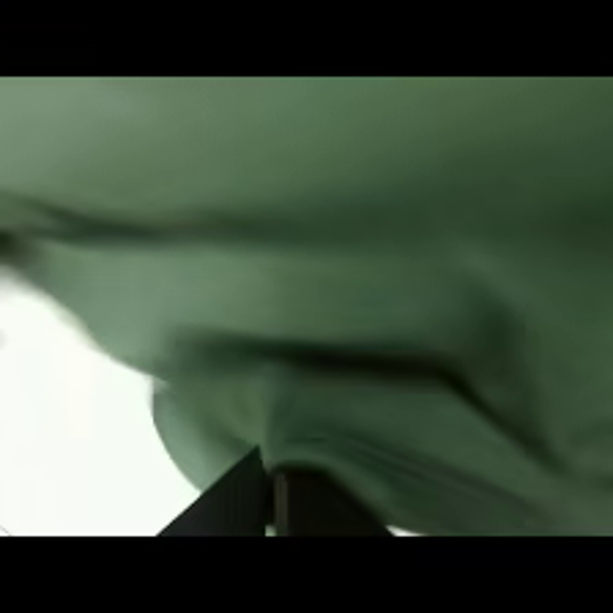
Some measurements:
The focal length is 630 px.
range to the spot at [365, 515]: 5.6 inches.
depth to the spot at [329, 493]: 6.0 inches.
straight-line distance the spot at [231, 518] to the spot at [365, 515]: 1.2 inches.
